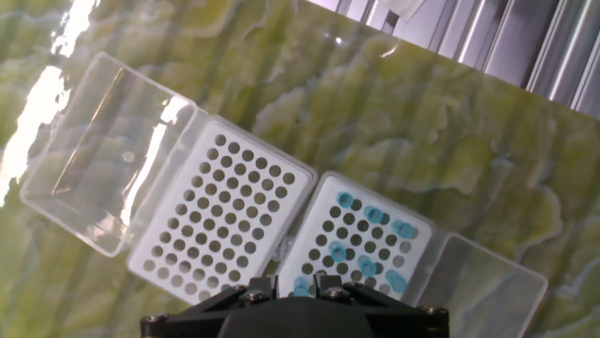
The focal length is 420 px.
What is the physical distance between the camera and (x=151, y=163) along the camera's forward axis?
0.336m

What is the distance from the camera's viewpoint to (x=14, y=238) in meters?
0.335

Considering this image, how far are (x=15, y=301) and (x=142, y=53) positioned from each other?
0.220 m

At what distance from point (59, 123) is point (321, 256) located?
0.230 m

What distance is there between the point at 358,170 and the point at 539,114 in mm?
153

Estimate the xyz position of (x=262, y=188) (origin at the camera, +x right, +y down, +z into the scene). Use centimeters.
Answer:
(-2.8, 1.5, 28.3)

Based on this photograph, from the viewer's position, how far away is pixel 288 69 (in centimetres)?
33.9

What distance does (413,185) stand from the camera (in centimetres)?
34.0

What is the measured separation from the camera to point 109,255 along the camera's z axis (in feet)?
1.100

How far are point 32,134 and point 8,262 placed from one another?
10.2 cm

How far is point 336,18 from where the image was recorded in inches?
13.35

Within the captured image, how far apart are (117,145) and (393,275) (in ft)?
0.758

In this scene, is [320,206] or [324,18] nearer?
[320,206]

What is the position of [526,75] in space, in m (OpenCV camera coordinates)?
(0.181, -0.073, 0.345)

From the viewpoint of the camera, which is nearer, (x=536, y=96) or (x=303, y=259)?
(x=303, y=259)

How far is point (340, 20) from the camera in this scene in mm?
339

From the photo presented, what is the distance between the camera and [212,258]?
285mm

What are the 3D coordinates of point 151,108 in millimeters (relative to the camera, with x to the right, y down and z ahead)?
(-120, -45, 336)

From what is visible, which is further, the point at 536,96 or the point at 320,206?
the point at 536,96

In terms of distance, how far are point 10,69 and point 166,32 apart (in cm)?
12.6

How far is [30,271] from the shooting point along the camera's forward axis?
0.335m
